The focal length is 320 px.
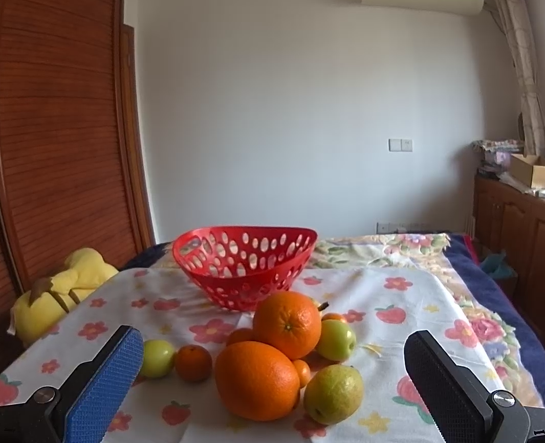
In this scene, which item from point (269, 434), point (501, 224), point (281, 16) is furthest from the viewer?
point (281, 16)

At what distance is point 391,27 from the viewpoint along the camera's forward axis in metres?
1.80

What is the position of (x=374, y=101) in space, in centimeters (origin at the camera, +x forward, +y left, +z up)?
(198.8, -69.9, 83.9)

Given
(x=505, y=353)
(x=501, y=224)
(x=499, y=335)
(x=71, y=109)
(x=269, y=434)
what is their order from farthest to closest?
(x=501, y=224) > (x=71, y=109) > (x=499, y=335) > (x=505, y=353) > (x=269, y=434)

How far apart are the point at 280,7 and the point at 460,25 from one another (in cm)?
133.5

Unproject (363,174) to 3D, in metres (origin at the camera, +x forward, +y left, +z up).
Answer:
(2.153, -0.643, 0.335)

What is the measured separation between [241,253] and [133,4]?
256.4cm

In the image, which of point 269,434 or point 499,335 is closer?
point 269,434

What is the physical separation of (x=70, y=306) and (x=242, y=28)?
6.934 feet

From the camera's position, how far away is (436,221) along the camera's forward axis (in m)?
2.13

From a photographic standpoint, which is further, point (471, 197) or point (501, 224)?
point (471, 197)

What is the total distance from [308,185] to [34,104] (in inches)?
71.59

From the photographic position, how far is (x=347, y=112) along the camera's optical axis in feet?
6.72

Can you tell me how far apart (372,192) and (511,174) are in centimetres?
100.6

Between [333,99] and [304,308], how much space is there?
199.1cm

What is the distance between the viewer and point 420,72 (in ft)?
6.11

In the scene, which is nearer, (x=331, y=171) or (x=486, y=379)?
(x=486, y=379)

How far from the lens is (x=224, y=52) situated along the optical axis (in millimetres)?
2065

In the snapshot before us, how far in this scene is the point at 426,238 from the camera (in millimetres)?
1387

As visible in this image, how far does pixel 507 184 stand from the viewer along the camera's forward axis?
4.947ft

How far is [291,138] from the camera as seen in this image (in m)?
2.17

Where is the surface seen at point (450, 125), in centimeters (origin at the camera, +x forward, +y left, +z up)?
(191.9, -126.5, 70.0)

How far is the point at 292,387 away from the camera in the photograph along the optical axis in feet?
0.87
